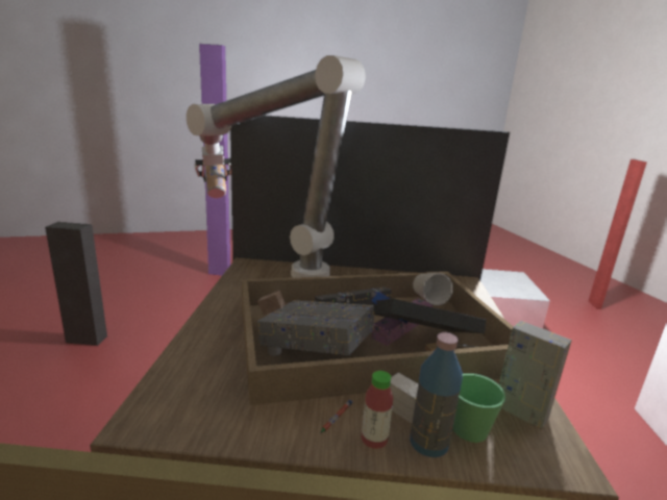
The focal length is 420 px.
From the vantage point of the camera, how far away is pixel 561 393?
2.07m

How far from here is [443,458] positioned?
696 millimetres

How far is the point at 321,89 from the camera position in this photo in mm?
1101

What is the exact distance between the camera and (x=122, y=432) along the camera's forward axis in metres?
0.71

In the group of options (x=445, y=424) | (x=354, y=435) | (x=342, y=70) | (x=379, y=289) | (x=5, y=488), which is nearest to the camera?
(x=5, y=488)

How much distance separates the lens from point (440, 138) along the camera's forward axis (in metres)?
1.29

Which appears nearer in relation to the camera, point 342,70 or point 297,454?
point 297,454

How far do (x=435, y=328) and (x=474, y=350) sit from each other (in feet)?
0.72

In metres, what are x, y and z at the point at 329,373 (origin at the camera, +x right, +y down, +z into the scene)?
(-0.007, 0.233, 0.802)

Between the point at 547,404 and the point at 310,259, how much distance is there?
2.461 ft

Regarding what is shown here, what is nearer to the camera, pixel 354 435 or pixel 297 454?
pixel 297 454

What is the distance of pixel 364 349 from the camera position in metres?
0.98

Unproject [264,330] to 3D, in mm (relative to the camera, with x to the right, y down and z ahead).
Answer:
(-148, 172, 906)

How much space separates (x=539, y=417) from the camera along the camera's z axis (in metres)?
0.77

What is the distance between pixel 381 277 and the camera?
120.5 centimetres

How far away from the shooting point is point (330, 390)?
816 millimetres

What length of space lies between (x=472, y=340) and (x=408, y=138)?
2.054 feet

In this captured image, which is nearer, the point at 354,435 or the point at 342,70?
the point at 354,435

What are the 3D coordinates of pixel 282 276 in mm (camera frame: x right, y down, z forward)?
(-160, 84, 1342)

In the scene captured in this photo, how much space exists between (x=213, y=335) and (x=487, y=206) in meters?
0.91

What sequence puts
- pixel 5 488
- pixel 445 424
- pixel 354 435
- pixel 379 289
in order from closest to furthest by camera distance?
pixel 5 488 → pixel 445 424 → pixel 354 435 → pixel 379 289

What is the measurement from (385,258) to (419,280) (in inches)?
11.24

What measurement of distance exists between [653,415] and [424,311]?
1.64 m
